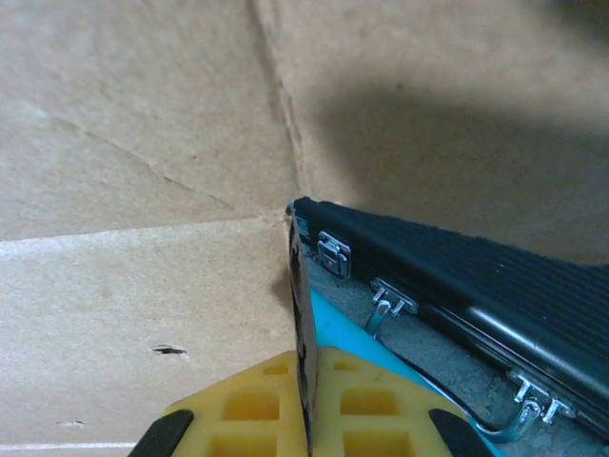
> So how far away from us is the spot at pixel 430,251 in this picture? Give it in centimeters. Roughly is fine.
22
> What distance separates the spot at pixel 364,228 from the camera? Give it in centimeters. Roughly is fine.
24
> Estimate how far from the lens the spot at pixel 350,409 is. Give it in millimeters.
71
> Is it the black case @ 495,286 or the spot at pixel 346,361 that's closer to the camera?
spot at pixel 346,361
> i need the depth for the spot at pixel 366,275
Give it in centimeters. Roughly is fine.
26
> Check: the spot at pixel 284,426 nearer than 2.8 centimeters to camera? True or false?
false
